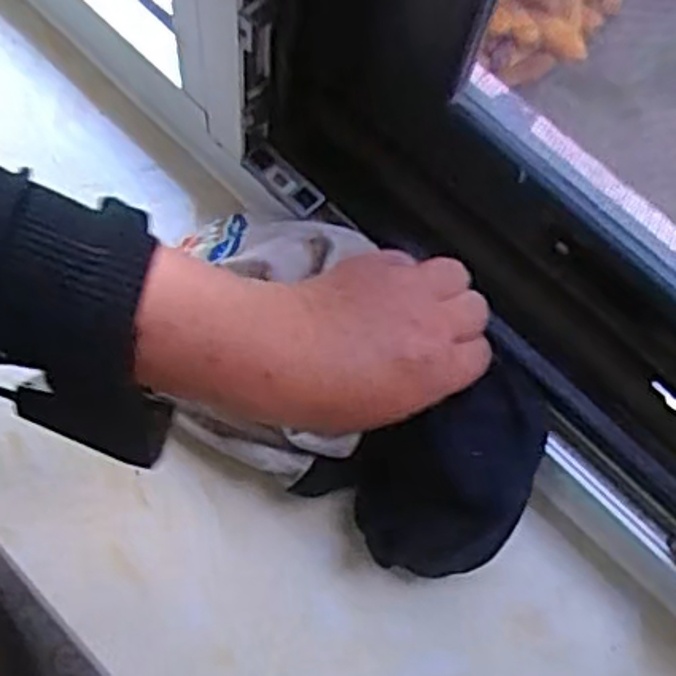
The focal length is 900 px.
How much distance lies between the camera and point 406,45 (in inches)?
17.39

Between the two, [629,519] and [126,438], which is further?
[629,519]

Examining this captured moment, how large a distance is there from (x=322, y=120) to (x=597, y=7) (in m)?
1.336

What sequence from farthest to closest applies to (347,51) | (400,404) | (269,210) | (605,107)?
(605,107)
(269,210)
(347,51)
(400,404)

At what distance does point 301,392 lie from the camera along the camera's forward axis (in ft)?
1.257

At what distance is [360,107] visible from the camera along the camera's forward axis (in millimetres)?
478

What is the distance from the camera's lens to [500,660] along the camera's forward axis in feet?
1.517

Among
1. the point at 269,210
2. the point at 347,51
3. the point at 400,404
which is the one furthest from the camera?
the point at 269,210

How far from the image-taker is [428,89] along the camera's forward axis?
1.500 feet

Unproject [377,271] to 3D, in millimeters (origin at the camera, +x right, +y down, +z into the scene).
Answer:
(17, -29, 411)

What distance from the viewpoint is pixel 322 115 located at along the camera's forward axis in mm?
487

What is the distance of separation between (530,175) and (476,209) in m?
0.041

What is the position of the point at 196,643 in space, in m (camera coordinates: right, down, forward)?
(-0.073, 0.158, 0.451)

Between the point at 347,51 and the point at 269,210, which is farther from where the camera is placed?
the point at 269,210

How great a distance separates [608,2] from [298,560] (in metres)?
1.430

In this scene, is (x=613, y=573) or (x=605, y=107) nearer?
(x=613, y=573)

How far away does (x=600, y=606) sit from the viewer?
0.482 metres

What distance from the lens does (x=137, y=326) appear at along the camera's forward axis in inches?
14.13

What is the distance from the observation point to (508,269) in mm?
497

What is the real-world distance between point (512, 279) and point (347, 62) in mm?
143

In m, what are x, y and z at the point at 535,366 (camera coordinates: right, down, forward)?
(0.097, 0.015, 0.465)

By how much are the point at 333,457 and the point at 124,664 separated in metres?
0.151

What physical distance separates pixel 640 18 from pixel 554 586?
1620mm
